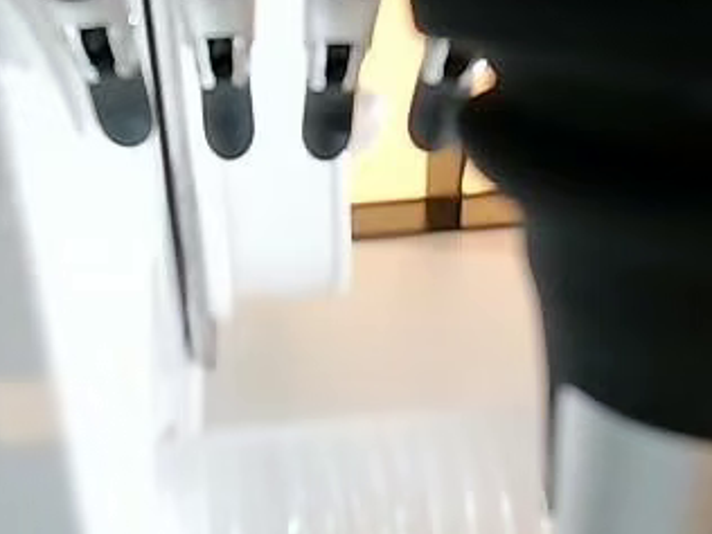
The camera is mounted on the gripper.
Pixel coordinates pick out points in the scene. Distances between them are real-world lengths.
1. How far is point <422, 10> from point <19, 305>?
About 3.3 inches.
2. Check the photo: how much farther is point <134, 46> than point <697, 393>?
About 2.8 inches.
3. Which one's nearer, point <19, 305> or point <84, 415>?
Point <19, 305>.
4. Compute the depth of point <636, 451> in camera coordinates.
About 2.9 inches.
